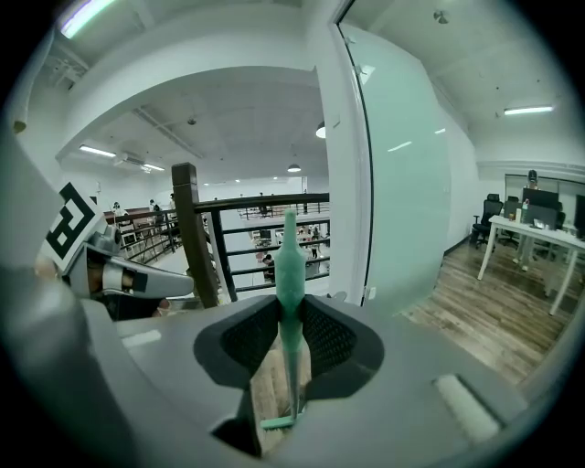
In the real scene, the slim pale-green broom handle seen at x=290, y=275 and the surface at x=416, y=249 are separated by 1.12 meters, point to point.
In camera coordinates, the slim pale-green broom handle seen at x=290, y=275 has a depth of 0.09 meters.
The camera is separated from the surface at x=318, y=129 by 2.33 meters.
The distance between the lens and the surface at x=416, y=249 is 0.78 meters.
